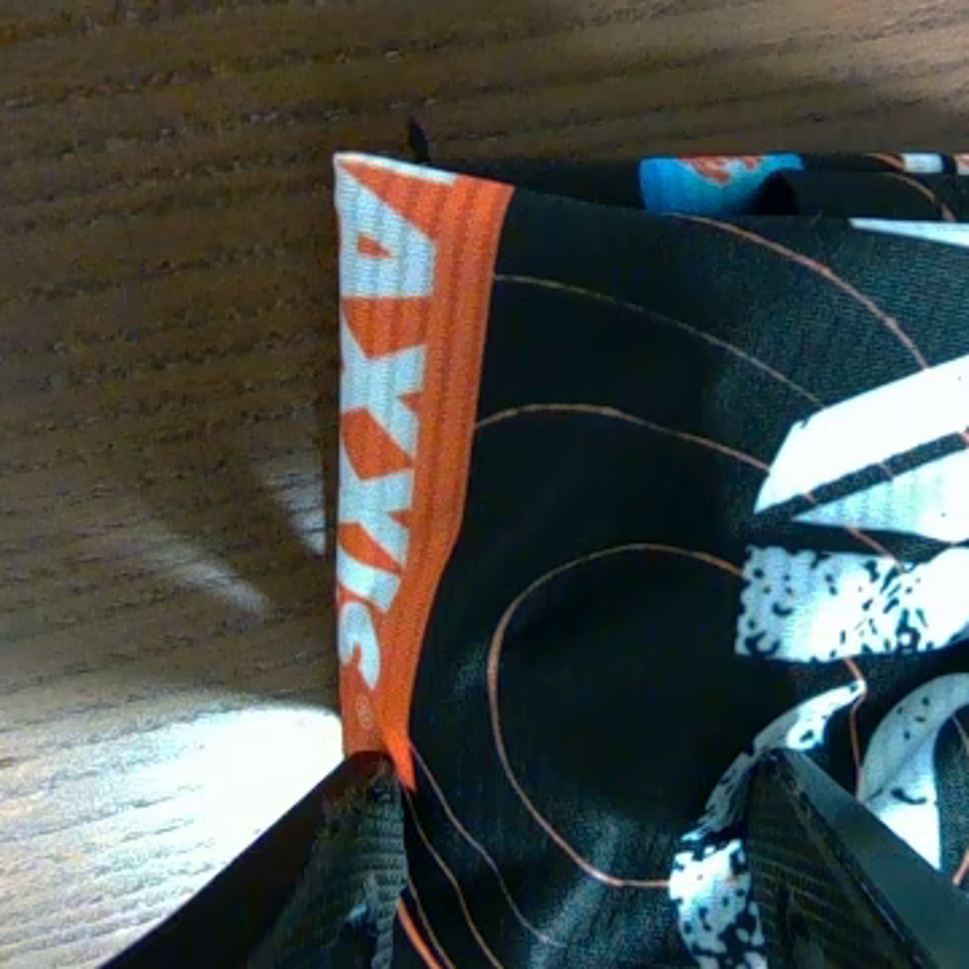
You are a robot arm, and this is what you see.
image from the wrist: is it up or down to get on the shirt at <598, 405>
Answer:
up
